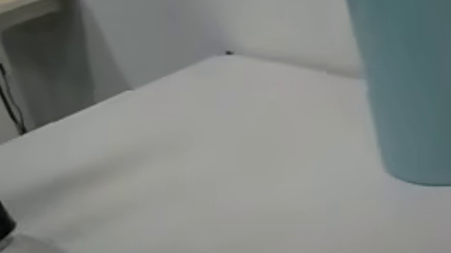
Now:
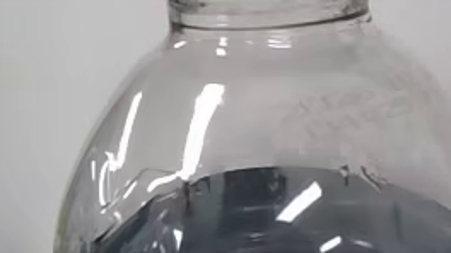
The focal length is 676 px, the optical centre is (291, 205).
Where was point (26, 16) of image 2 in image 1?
out of view
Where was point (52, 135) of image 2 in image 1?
out of view
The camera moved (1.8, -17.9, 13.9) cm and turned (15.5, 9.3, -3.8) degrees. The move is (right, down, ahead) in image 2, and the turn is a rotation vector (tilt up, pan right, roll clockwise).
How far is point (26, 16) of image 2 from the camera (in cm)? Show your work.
Match in image 1: out of view, so can't triangulate
Depth by eye ≈ 84.7 cm
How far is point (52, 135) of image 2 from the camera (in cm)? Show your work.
Match in image 1: out of view, so can't triangulate
Depth by eye ≈ 88.4 cm
